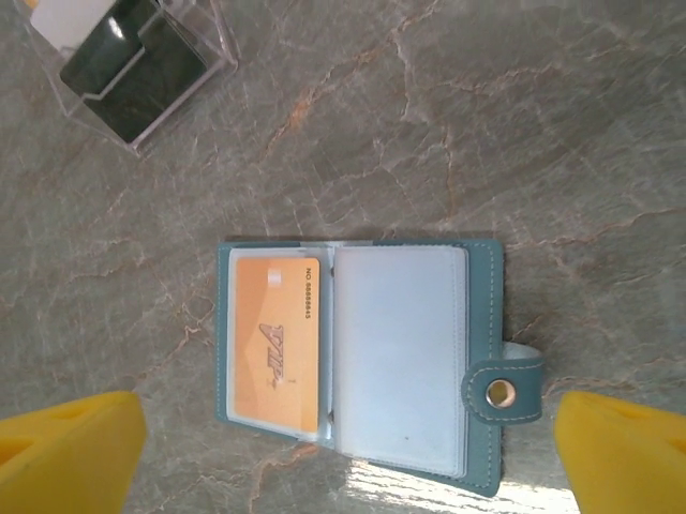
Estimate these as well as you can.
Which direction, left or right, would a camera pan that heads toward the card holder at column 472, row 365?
right
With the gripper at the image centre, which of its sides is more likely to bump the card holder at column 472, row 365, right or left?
right
